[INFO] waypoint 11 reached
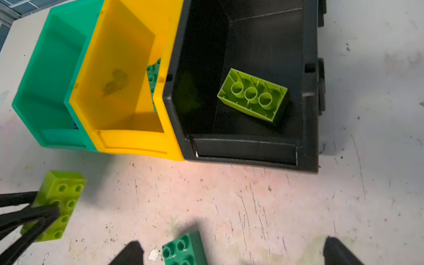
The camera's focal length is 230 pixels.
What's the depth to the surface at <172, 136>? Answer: I'd estimate 219 mm.
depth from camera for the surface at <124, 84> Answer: Estimated at 302 mm.
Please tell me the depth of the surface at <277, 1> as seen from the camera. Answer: 246 mm or so.
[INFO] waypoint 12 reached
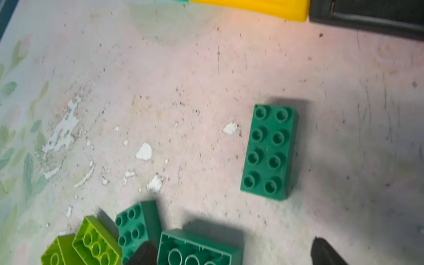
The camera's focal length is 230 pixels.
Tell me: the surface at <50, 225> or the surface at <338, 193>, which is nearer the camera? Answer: Closer: the surface at <338, 193>
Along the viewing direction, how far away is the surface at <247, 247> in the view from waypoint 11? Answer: That's 213 mm.
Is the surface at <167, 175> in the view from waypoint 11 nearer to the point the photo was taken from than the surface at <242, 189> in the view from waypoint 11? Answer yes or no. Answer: No
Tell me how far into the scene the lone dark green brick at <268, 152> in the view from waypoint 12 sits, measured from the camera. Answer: Around 170 mm.
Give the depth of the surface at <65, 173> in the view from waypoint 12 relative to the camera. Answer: Its depth is about 317 mm.
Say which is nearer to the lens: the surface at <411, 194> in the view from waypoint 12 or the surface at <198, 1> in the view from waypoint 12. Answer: It looks like the surface at <411, 194> in the view from waypoint 12 is nearer.
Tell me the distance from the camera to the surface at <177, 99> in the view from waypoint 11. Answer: 200 mm, roughly.
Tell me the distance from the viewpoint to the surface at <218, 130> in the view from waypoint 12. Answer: Maybe 217 mm.
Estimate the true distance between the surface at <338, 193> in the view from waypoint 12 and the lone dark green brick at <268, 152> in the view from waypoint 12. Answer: About 54 mm, straight-line.
